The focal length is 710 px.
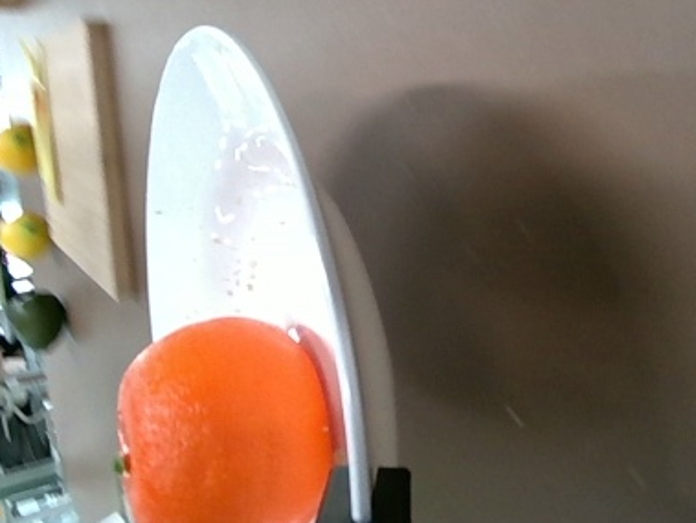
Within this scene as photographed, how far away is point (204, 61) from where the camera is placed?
9.00 inches

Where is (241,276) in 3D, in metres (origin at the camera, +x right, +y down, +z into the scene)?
(-0.039, 0.005, 0.269)

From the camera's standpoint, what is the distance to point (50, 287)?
110.2 cm

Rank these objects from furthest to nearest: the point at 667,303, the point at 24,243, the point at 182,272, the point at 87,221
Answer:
the point at 24,243, the point at 87,221, the point at 182,272, the point at 667,303

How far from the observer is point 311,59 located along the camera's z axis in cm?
29.9

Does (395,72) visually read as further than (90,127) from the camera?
No

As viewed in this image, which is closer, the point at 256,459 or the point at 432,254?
the point at 256,459

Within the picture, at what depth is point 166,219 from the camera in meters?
0.286

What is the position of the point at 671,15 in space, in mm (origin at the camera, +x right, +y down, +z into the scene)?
(73, -55, 152)

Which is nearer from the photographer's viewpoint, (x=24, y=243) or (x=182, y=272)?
(x=182, y=272)

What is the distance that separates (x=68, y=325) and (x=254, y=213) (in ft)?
2.744

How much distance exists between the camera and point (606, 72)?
0.170 meters

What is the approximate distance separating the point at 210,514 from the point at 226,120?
125 millimetres

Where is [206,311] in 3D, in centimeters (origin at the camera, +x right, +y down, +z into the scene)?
(-5.5, 2.0, 29.0)

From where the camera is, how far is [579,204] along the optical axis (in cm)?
18.4

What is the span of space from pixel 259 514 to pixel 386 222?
0.116m

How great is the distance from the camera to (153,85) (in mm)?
498

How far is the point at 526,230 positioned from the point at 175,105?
5.02 inches

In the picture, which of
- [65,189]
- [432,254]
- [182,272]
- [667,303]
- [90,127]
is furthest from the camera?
[65,189]

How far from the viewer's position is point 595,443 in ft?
0.626

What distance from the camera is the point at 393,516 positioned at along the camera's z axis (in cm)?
13.5

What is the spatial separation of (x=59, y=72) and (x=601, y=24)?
61.9cm

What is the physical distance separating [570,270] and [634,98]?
1.97 inches
